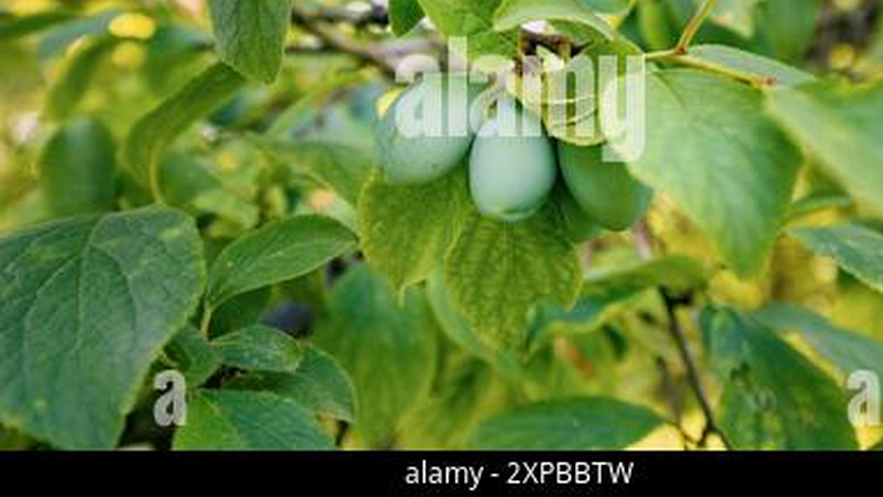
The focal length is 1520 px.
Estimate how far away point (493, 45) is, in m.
0.50
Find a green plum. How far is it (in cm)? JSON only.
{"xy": [512, 165], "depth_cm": 48.8}
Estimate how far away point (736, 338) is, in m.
0.73
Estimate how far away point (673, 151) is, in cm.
43.9
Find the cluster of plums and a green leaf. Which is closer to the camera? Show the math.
Cluster of plums: at (502, 158), depth ≈ 48.9 cm
Green leaf: at (713, 160), depth ≈ 44.0 cm
Comparison: 44.0 < 48.9
Answer: green leaf
